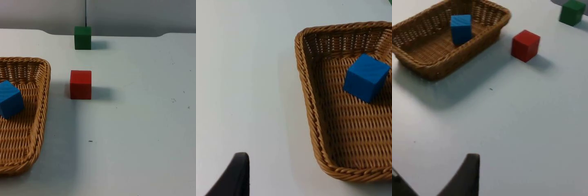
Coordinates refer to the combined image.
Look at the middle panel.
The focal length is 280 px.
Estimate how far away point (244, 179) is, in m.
0.089
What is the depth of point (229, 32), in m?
0.652
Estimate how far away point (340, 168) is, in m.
0.349
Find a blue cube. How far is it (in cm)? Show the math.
Pixel: (366, 77)
Endpoints: (356, 96), (374, 58)
Span in the image = sqrt((374 - 356)**2 + (96 - 58)**2) = 42 px
Real span ~ 6.9 cm
Distance = focal length * real span / span in the image = 280 * 6.9 / 42 = 46.0 cm
